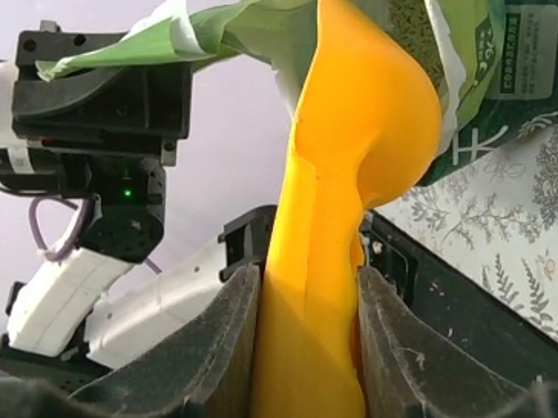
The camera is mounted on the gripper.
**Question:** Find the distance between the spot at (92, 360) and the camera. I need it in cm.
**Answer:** 64.5 centimeters.

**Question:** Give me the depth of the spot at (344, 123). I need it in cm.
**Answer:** 18.0 centimeters.

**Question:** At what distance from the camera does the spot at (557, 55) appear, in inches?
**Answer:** 10.7 inches.

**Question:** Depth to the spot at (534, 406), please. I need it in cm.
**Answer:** 3.6 centimeters.

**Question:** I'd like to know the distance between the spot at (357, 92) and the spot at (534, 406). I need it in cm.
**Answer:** 15.7 centimeters.

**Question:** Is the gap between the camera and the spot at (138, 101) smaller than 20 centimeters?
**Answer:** No.

